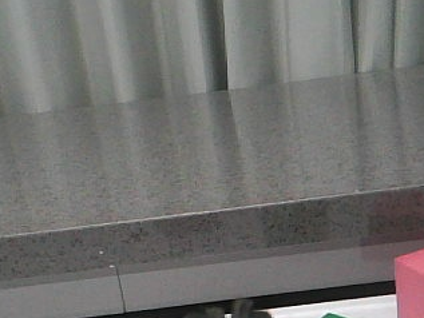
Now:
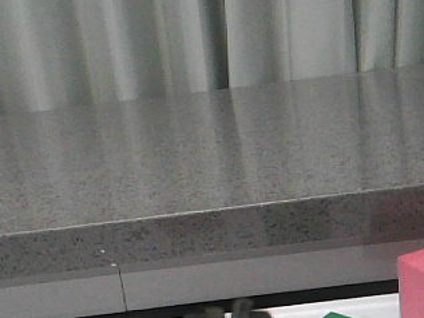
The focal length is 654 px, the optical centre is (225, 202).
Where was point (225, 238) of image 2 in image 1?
[223, 239]
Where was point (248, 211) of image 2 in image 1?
[246, 213]
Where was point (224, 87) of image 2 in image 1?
[222, 89]
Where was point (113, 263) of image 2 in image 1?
[111, 265]
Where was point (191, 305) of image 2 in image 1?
[191, 306]
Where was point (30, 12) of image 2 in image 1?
[28, 14]
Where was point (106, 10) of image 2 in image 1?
[105, 12]
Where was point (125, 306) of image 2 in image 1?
[124, 307]
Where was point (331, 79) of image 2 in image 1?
[329, 81]
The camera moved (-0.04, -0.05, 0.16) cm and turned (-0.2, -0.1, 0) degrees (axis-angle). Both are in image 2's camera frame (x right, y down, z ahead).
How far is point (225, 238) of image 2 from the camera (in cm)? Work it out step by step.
Match in image 1: (223, 239)
Lens distortion: small
With the camera's turn undone = (223, 239) rotated by (0.2, 0.1, 0) degrees = (224, 237)
Parallax in x = 224 - 225 = -1 px, too small to triangulate
Depth ≈ 54.1 cm
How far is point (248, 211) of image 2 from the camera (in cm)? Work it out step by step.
Match in image 1: (246, 213)
Lens distortion: small
With the camera's turn undone = (246, 213) rotated by (0.2, 0.1, 0) degrees = (247, 211)
Parallax in x = 247 - 248 = -1 px, too small to triangulate
Depth ≈ 53.2 cm
